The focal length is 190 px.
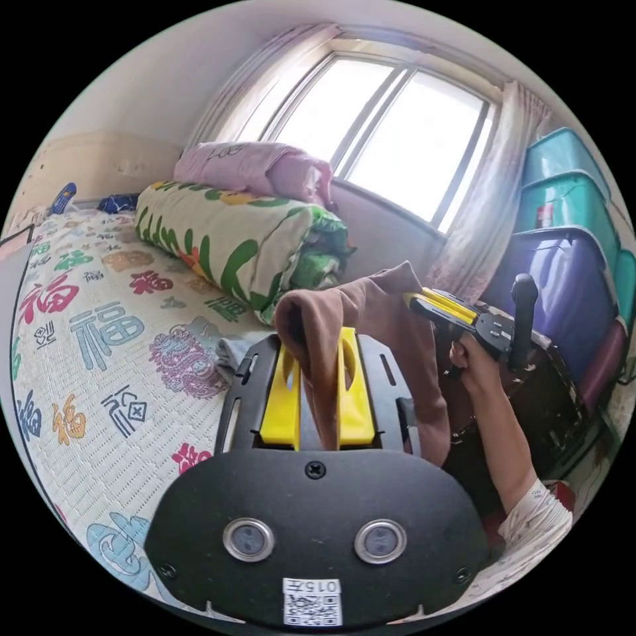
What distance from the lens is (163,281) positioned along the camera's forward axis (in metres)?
0.412

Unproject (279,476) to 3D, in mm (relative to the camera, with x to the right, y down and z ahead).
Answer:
(-12, 45, 43)

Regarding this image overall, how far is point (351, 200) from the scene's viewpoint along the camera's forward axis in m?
0.831

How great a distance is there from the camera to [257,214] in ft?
1.264

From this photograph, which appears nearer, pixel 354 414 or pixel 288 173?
pixel 354 414

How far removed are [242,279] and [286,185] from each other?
0.320 m

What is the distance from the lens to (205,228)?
400 millimetres

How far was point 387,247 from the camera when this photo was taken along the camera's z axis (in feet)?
2.792

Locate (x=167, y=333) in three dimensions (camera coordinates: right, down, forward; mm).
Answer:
(-301, 17, 292)

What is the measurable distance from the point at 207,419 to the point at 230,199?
1.774 feet

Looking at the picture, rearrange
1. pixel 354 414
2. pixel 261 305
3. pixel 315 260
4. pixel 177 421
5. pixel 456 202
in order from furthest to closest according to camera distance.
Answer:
1. pixel 456 202
2. pixel 315 260
3. pixel 261 305
4. pixel 177 421
5. pixel 354 414

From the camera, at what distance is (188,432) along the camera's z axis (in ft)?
0.599

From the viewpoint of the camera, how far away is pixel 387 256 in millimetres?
862

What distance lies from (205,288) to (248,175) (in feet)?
1.248

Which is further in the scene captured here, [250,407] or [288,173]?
[288,173]

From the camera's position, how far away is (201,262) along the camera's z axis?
0.434 metres

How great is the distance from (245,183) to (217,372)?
0.565m

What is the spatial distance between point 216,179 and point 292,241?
0.474 meters

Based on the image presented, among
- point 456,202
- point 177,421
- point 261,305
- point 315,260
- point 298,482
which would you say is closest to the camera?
point 298,482

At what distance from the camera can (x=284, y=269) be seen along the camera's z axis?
0.389 meters

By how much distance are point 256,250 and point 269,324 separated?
187 mm

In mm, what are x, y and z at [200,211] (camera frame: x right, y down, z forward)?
(-349, -328, 411)

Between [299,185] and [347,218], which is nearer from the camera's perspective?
[299,185]
